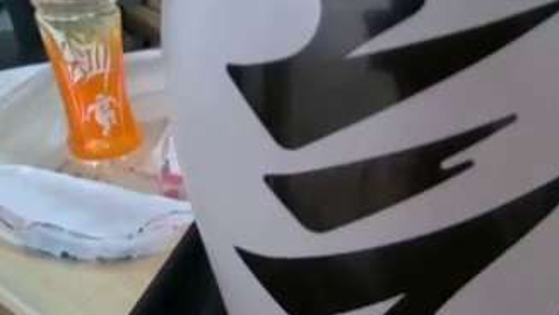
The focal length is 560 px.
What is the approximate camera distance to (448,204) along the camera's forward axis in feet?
0.191

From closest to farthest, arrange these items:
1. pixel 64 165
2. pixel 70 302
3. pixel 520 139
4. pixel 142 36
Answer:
pixel 520 139
pixel 70 302
pixel 64 165
pixel 142 36

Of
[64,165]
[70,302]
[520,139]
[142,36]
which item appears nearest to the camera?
[520,139]

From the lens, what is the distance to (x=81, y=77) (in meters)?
0.534

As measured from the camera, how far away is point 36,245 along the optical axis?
1.492 feet

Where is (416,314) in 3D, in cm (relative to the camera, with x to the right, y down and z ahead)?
(1.6, 1.9, 6.4)

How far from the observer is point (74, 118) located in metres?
0.551

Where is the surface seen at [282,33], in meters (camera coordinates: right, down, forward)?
(0.001, -0.012, 0.058)

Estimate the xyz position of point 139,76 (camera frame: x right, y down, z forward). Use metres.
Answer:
(-0.142, -0.083, 0.613)

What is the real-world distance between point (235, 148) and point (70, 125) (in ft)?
1.725

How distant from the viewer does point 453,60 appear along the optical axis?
2.07 inches

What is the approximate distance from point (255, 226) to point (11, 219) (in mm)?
460

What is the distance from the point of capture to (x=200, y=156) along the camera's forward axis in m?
0.072

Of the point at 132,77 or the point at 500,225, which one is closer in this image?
the point at 500,225

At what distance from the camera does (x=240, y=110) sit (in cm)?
6.4

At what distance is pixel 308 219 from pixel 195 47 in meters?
0.023

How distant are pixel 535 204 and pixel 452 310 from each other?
16mm

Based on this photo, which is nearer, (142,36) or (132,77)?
(132,77)

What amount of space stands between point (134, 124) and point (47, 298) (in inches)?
8.46

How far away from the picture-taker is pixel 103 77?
0.540m

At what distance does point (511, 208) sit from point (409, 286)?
0.049 ft

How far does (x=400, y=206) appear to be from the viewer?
59mm

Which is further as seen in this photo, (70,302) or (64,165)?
(64,165)
